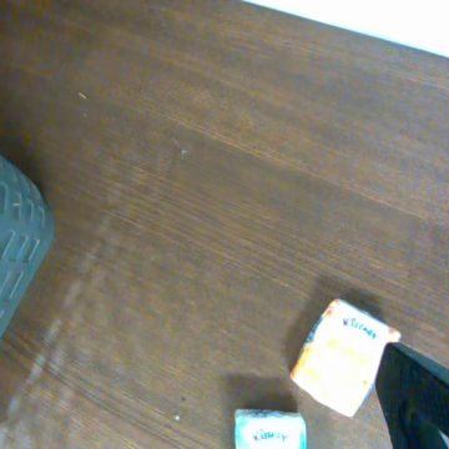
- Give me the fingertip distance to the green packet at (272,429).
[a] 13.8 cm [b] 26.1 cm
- b
